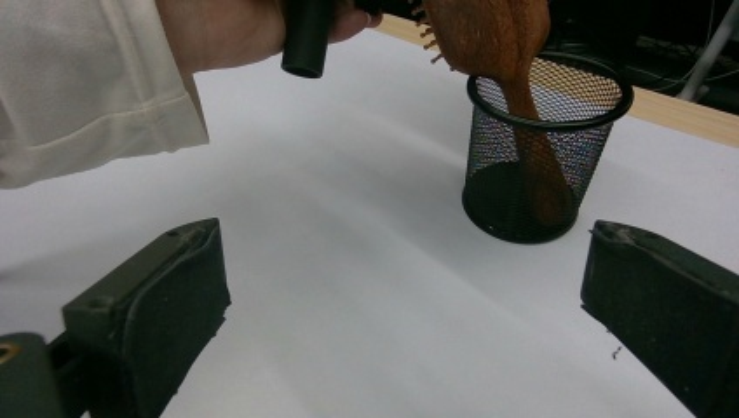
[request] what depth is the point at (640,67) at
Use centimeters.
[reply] Around 157.8 centimetres
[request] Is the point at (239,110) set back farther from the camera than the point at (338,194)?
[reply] Yes
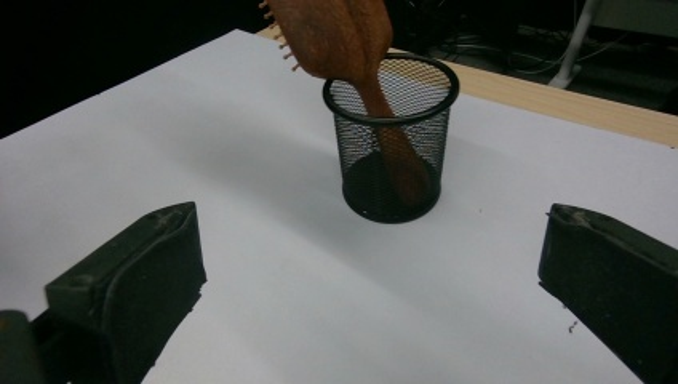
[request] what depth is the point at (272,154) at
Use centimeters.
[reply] Around 34.9 centimetres
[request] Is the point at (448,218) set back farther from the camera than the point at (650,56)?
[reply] No
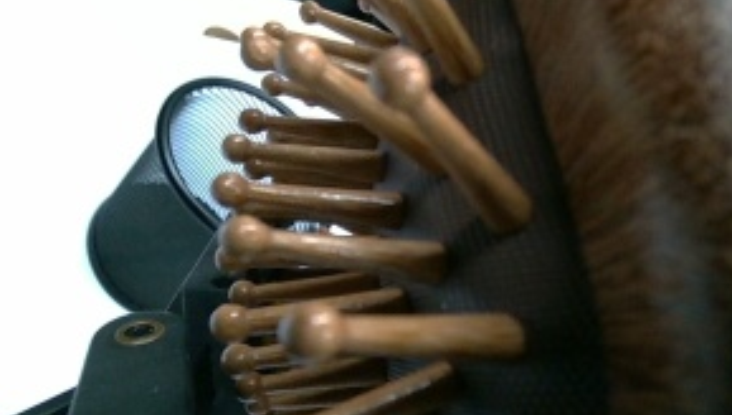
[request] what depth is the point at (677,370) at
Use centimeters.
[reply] Around 4.3 centimetres
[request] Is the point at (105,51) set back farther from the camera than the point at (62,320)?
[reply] Yes
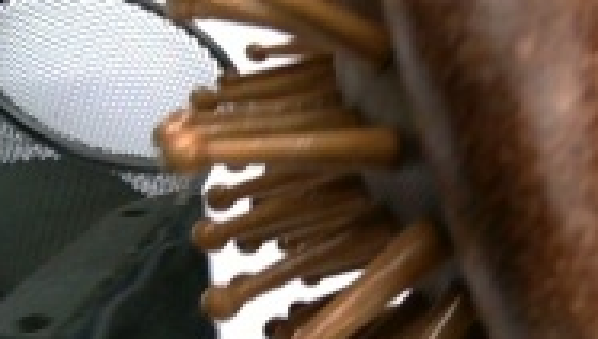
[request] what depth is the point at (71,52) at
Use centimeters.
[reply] Around 27.0 centimetres
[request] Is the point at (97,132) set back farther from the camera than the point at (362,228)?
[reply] Yes
